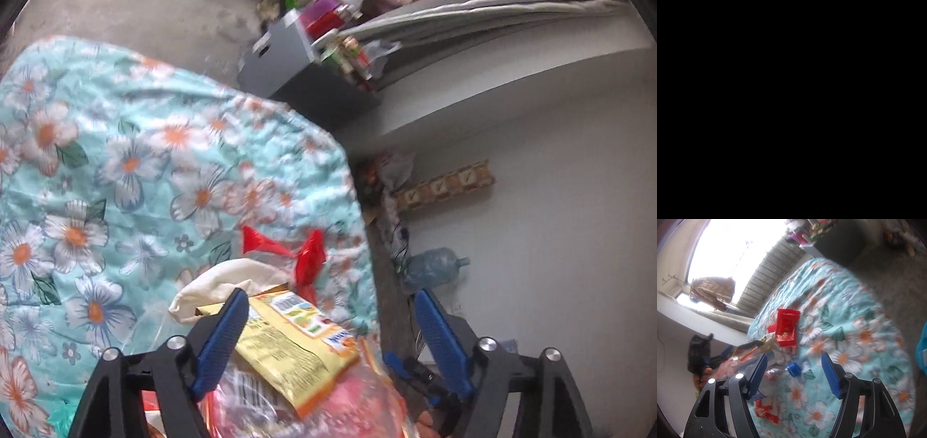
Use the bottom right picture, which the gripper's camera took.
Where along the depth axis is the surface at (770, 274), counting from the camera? 2.04 meters.
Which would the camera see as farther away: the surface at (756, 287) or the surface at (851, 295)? The surface at (756, 287).
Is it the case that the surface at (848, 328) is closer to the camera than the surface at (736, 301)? Yes.
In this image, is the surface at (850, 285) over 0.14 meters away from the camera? Yes.
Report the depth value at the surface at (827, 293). 0.22 meters.
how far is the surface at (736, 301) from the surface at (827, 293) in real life 2.63 meters.
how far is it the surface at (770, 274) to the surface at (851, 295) 2.30 meters.
